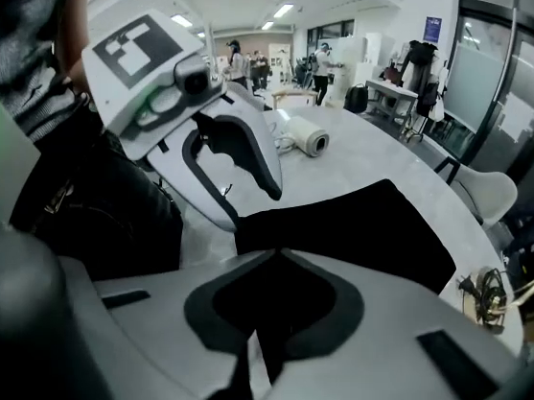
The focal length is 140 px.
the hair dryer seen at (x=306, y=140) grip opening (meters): 0.072
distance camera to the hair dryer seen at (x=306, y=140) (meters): 0.338
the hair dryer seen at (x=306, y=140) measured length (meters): 0.120
